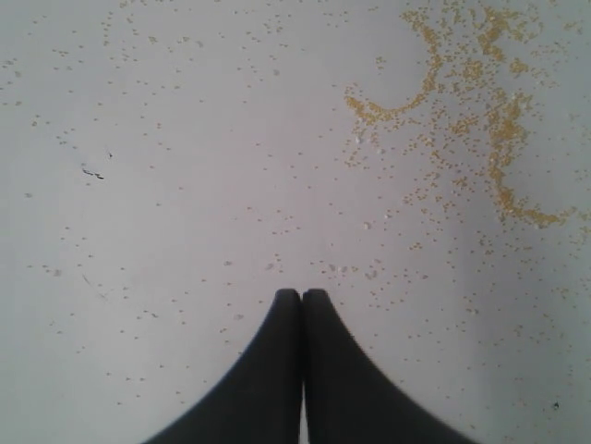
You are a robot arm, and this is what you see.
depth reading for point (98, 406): 0.30 metres.
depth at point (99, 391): 0.30 metres.
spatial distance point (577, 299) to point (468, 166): 0.12 metres.
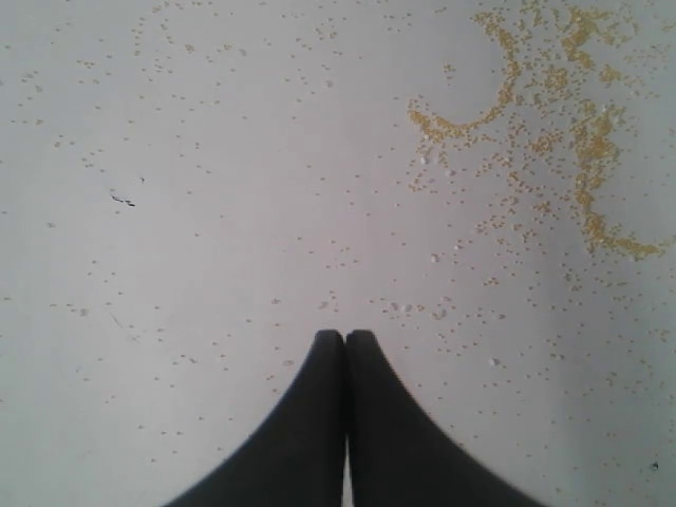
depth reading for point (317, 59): 0.32 metres.
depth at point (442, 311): 0.32 metres.
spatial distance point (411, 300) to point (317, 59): 0.16 metres.
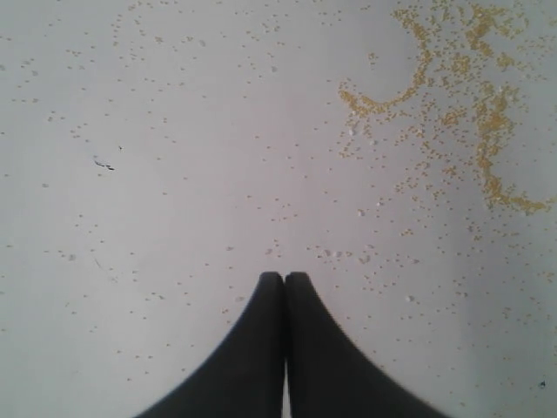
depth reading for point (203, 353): 0.31 metres.
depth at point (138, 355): 0.31 metres.
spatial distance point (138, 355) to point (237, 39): 0.24 metres.
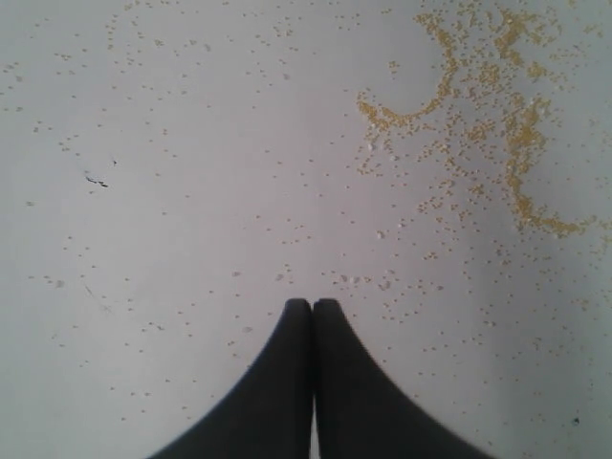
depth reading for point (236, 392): 0.08 metres.
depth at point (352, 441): 0.06 metres.
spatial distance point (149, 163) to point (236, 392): 0.25 metres.
